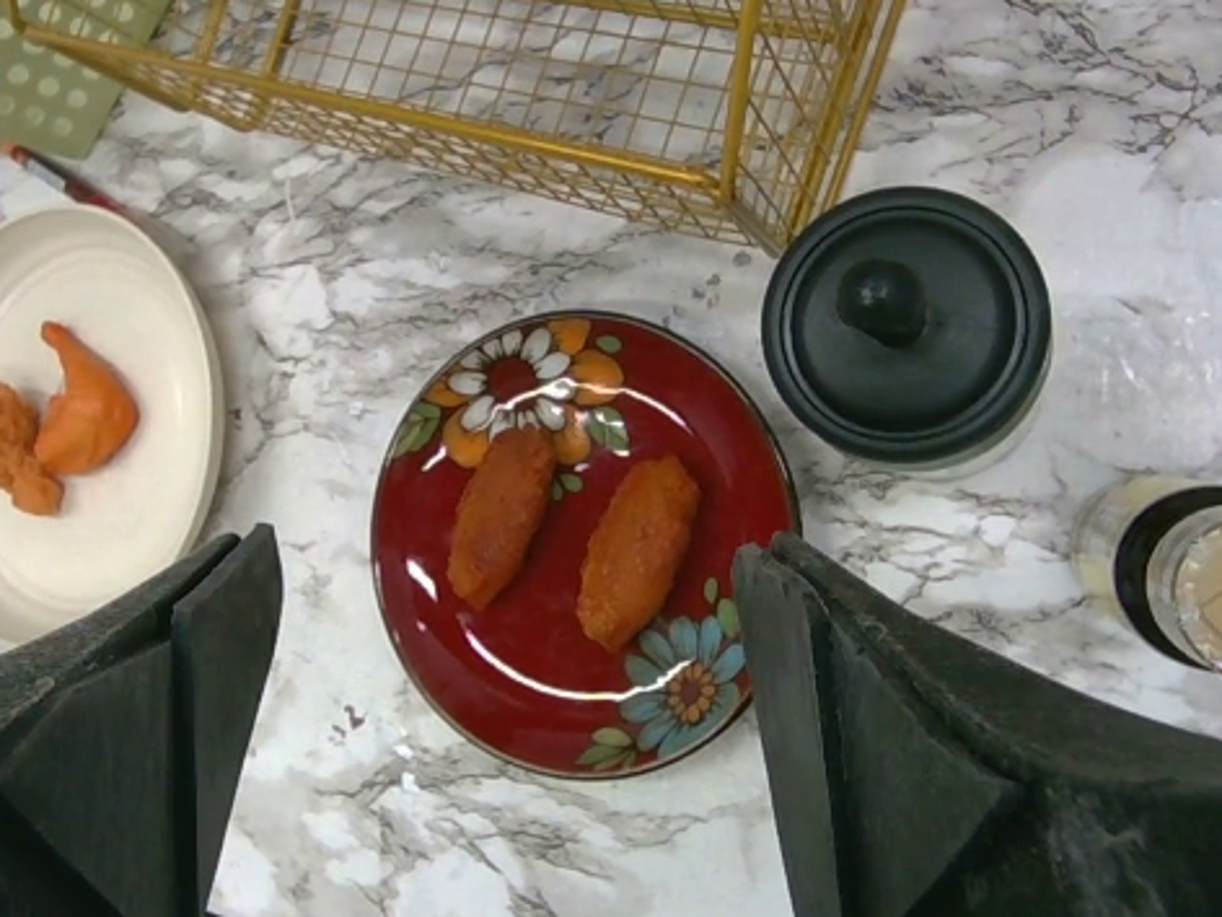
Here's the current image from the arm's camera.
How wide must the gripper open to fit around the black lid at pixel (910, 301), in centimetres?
6.0 cm.
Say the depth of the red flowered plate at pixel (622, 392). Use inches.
14.0 in.
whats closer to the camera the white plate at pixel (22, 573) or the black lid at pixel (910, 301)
The black lid.
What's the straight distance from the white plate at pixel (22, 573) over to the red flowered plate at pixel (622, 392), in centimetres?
31.6 cm.
